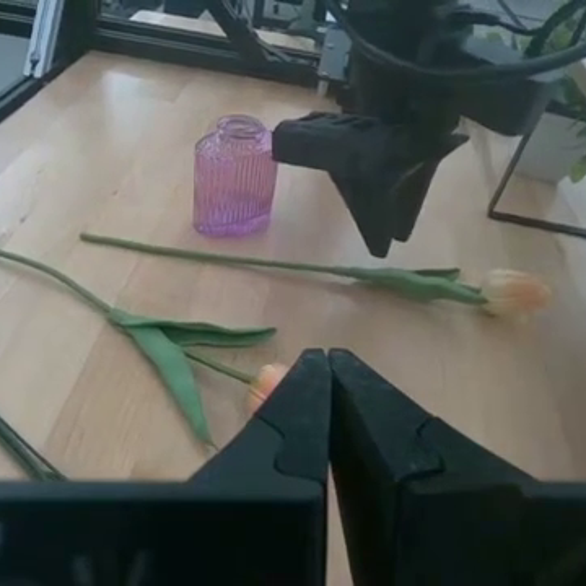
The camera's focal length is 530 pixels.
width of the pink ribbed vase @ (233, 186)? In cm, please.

6.0 cm.

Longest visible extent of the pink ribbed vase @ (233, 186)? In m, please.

0.085 m.

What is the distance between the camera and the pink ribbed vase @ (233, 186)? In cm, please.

37.6 cm.

